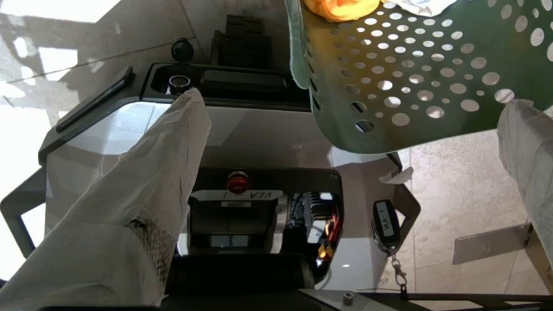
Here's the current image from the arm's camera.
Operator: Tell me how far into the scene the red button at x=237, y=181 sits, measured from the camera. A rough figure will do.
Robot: 21 in.
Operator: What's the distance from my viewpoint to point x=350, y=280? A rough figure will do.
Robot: 28 in.
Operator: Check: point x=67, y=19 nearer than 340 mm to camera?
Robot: No.
